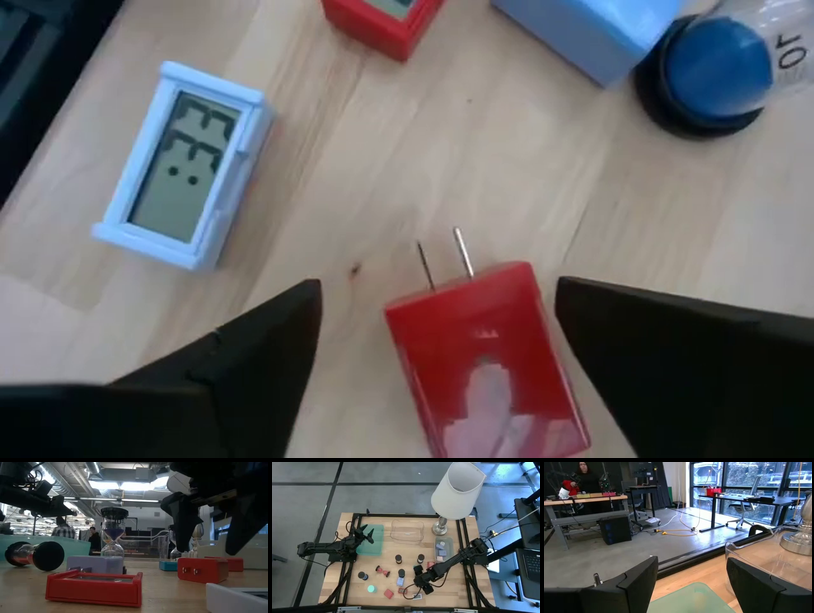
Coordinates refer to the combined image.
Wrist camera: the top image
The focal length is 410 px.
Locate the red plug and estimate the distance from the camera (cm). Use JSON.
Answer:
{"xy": [487, 359], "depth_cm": 11.6}

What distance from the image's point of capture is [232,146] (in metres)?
0.135

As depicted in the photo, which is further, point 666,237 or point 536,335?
point 666,237

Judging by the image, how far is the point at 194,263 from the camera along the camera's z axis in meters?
0.130

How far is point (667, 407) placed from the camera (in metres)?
0.069

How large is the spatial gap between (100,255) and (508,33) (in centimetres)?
16.8

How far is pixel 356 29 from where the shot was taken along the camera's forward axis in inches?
5.85

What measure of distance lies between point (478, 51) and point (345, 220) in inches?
3.16

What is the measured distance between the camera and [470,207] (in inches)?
5.85

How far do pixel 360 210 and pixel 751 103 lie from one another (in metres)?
0.136

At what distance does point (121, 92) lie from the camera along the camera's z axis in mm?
151

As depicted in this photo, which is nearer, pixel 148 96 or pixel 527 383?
pixel 527 383

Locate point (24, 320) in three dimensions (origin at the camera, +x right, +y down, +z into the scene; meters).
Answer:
(-0.132, 0.033, 0.142)

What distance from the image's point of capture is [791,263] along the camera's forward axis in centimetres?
14.9

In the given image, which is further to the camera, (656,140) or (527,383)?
(656,140)

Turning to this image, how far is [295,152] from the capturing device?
5.88 inches

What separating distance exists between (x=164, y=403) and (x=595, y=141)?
5.97 inches

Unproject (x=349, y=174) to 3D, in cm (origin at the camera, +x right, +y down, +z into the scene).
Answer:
(-2.0, -1.8, 14.9)
